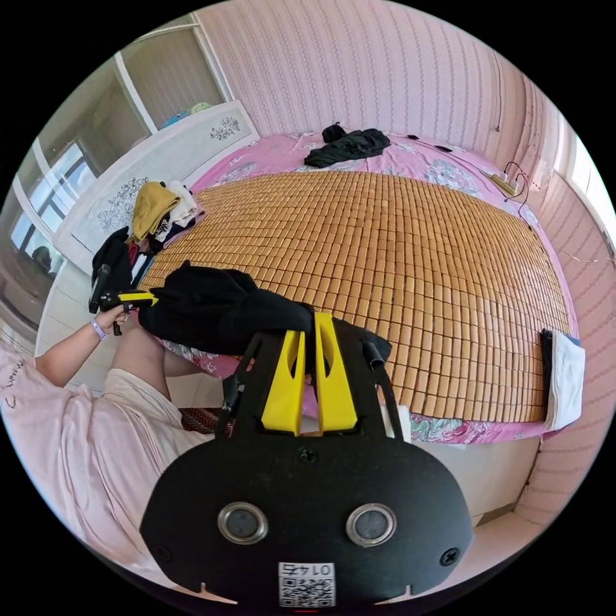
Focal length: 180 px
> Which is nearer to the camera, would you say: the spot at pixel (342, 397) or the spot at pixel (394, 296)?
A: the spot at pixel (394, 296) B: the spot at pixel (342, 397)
B
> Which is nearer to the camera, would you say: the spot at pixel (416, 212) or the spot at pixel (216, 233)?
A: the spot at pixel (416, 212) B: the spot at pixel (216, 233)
A
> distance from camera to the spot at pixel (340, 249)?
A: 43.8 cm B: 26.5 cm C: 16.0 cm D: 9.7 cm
A
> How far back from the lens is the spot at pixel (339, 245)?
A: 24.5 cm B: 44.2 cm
B
